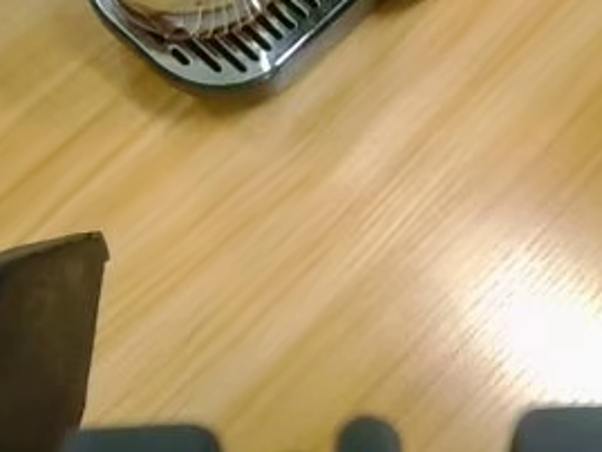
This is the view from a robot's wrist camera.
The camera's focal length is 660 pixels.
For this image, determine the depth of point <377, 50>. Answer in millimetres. 269 millimetres
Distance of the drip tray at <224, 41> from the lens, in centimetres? 24.1 centimetres
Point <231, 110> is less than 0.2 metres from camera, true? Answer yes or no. no
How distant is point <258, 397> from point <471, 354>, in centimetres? 7.8 centimetres
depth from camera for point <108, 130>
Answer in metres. 0.255 metres
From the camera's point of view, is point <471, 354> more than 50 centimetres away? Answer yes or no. no
